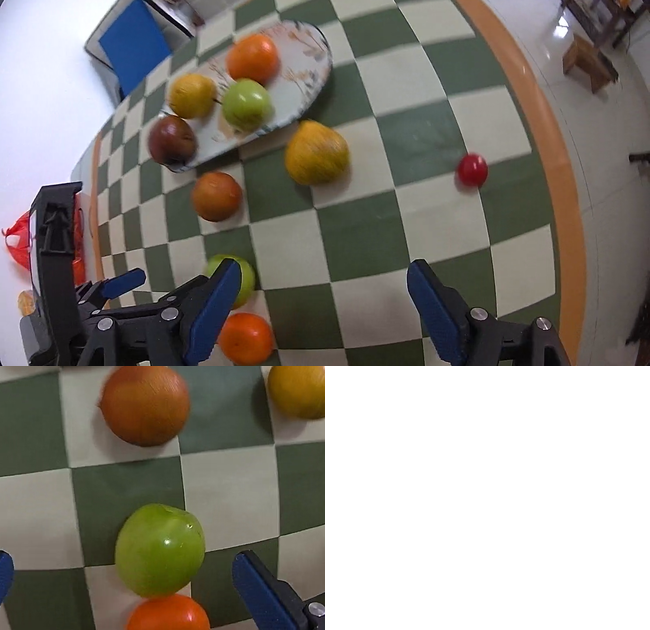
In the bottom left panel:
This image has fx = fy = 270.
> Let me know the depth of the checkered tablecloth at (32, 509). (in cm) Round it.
18cm
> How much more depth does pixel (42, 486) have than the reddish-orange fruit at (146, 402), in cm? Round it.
5cm
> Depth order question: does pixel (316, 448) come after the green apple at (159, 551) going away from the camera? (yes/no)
yes
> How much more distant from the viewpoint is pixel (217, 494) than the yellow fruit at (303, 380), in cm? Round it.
5cm
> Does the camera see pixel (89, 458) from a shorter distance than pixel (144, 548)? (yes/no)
no
